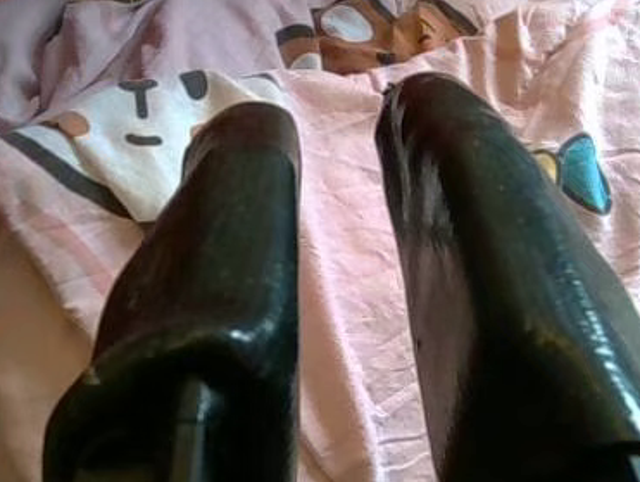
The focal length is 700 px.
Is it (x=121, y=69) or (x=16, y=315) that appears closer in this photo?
(x=16, y=315)

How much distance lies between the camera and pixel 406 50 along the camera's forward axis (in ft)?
1.667

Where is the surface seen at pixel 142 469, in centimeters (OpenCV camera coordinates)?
(-1.9, 2.5, 7.4)

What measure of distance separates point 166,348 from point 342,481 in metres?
0.257

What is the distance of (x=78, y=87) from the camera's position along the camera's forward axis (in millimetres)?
394

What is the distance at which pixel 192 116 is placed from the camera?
1.158 feet

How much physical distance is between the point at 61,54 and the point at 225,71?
0.098 m

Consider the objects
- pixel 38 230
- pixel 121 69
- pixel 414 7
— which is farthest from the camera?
pixel 414 7

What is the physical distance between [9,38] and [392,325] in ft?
0.957

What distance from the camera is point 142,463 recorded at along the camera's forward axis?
75mm

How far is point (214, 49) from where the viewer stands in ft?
1.407

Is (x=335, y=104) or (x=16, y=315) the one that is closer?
(x=16, y=315)

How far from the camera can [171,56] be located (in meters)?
0.405

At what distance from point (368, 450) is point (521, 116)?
0.236 metres

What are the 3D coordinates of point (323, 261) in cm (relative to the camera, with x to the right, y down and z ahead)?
(0.1, 1.0, 33.9)

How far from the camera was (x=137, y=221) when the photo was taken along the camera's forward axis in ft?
1.037

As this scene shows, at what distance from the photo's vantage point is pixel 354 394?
318 mm

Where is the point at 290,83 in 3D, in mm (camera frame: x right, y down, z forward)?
(-18, -93, 410)

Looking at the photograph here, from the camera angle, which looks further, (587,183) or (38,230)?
(587,183)

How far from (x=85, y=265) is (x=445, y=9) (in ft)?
1.157

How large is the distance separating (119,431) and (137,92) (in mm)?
298

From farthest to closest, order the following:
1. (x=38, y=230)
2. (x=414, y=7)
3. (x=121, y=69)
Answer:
(x=414, y=7), (x=121, y=69), (x=38, y=230)

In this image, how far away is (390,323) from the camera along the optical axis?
1.118ft
